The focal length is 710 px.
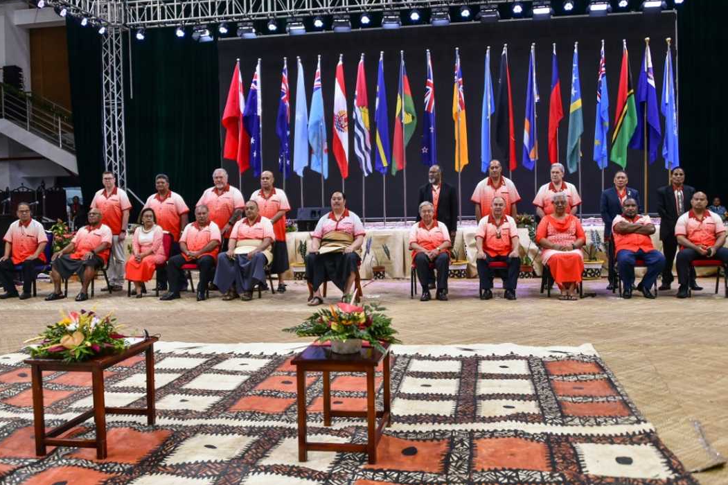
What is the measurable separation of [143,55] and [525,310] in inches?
434

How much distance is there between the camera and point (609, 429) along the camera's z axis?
3.17 metres

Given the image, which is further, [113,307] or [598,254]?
[598,254]

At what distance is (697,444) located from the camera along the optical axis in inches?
118

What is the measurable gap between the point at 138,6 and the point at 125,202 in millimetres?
4478

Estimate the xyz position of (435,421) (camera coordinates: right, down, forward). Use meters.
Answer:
(0.34, 0.85, 3.40)

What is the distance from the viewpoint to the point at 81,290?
29.1 ft

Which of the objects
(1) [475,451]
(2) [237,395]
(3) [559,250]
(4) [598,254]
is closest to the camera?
(1) [475,451]

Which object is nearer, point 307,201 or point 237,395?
point 237,395

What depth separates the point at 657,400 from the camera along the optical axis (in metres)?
3.66

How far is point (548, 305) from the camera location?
7.33 meters

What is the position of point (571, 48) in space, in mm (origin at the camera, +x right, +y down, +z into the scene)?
(3581, -3348, 12263)

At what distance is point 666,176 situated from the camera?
39.4 ft

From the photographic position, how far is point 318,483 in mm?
2673

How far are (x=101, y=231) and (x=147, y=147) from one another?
6.71m

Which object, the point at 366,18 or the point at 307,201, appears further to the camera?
the point at 307,201

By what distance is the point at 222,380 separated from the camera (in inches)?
168

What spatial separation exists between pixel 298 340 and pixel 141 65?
36.8 ft

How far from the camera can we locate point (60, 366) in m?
3.05

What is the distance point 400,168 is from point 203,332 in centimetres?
563

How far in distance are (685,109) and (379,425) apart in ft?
36.4

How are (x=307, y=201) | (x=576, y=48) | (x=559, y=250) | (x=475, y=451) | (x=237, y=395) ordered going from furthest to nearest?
1. (x=307, y=201)
2. (x=576, y=48)
3. (x=559, y=250)
4. (x=237, y=395)
5. (x=475, y=451)

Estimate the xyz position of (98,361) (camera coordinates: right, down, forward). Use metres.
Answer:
(-1.12, 0.50, 3.03)
